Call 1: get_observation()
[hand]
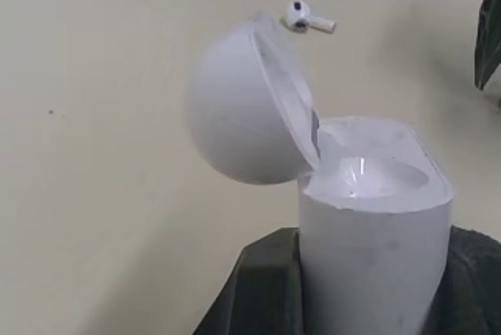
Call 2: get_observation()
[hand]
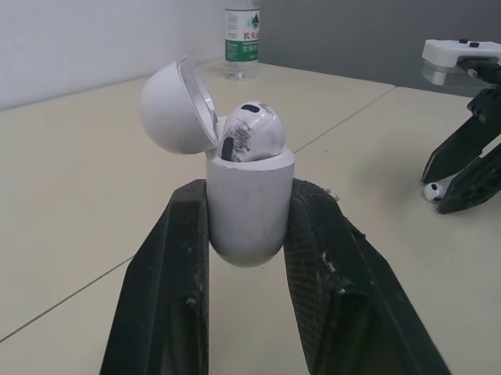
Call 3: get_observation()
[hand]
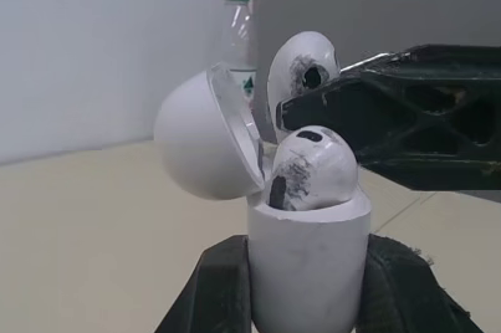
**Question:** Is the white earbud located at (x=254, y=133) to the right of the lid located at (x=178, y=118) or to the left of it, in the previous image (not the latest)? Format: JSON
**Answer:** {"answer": "right"}

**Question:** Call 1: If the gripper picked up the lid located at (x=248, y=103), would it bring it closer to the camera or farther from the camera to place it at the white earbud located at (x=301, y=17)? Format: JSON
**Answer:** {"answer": "farther"}

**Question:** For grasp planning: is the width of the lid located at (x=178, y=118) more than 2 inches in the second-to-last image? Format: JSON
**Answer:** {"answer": false}

